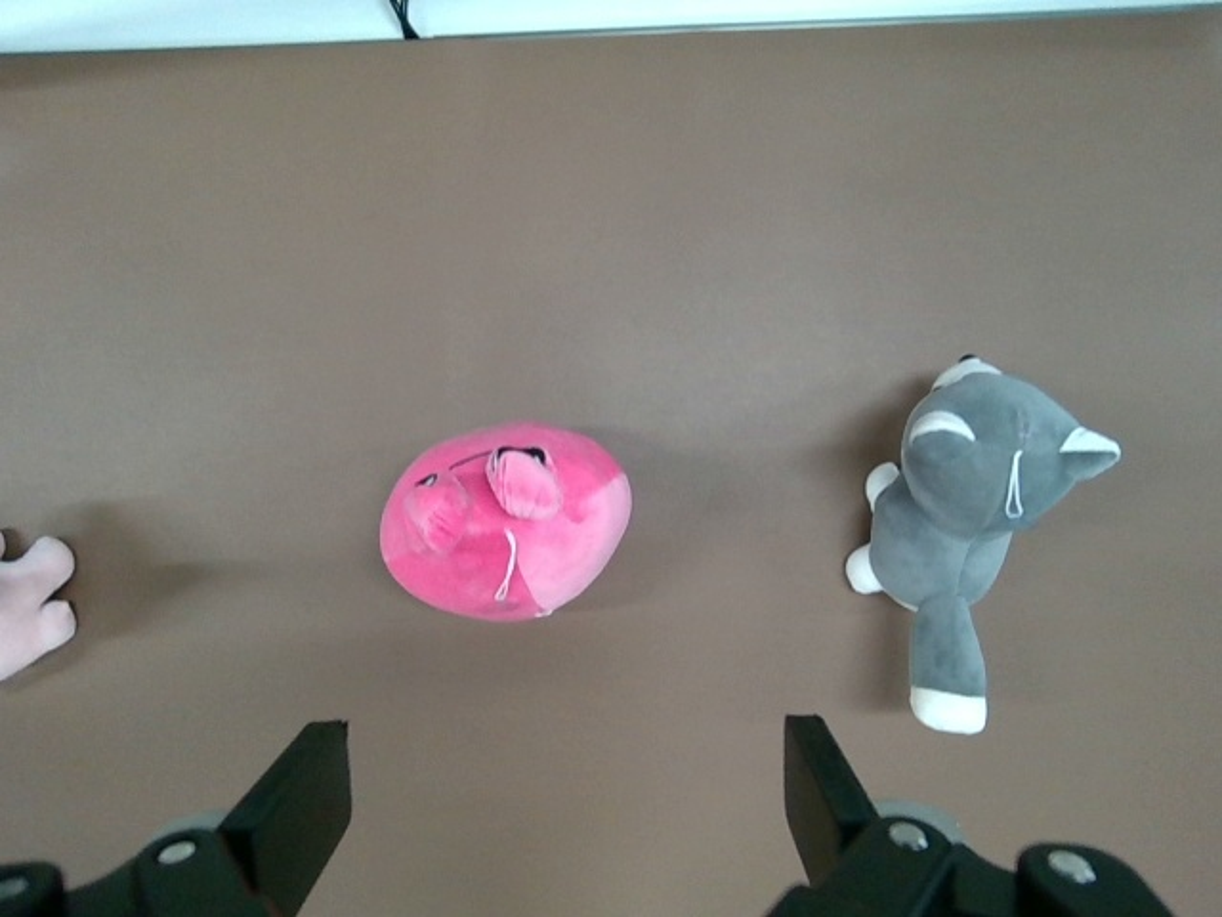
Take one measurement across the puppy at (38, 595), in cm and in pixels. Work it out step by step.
Physical span: about 10.0 cm
Opposite edges: (38, 537), (38, 658)
Span in the image = 658 - 537 = 121 px
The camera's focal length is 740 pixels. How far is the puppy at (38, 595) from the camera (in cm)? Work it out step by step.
Depth = focal length * physical span / span in the image = 740 * 10.0 / 121 = 61.2 cm
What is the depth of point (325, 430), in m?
0.636
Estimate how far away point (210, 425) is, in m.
0.636
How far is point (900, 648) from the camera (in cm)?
63.9
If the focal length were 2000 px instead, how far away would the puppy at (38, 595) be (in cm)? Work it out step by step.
Depth = focal length * physical span / span in the image = 2000 * 10.0 / 121 = 165.3 cm
